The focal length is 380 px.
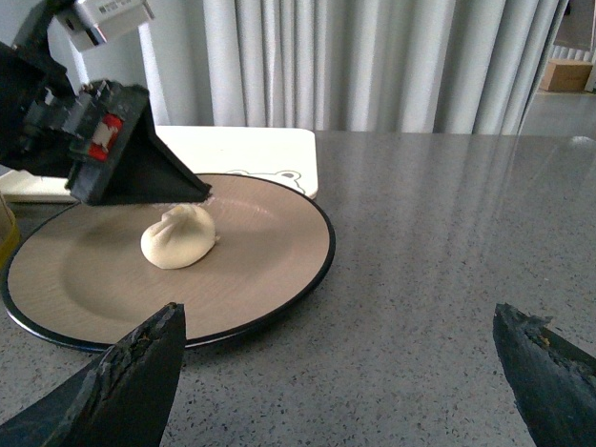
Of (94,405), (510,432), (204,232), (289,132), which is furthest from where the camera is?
(289,132)

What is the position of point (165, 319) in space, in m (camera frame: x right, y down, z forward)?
(-0.031, 0.022, 0.088)

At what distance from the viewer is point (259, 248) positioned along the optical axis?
1.038ft

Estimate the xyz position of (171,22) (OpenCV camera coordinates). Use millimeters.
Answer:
(-209, -332, 628)

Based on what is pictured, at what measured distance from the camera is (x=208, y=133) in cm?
64.6

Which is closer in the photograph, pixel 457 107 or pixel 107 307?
pixel 107 307

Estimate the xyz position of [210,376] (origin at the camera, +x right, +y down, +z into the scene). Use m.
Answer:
(-0.054, 0.094, 0.230)

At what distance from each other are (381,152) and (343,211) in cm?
22.3

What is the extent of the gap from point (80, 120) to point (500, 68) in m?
0.679

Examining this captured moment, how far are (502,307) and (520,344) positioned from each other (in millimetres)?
11

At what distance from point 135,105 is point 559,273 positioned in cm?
35.5

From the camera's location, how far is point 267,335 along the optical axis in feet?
0.853

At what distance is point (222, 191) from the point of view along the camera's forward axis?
14.48 inches

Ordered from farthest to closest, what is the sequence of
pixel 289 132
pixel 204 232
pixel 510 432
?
pixel 289 132
pixel 204 232
pixel 510 432

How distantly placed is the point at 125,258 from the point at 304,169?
281 millimetres

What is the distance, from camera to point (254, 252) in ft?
1.028

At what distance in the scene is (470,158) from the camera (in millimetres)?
584

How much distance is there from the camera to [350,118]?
0.718 m

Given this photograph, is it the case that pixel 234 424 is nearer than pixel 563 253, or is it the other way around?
pixel 234 424

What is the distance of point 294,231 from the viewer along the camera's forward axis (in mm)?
312

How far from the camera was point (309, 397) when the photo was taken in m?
0.218

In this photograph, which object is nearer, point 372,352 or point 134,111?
point 134,111

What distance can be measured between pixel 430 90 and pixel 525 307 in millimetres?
494
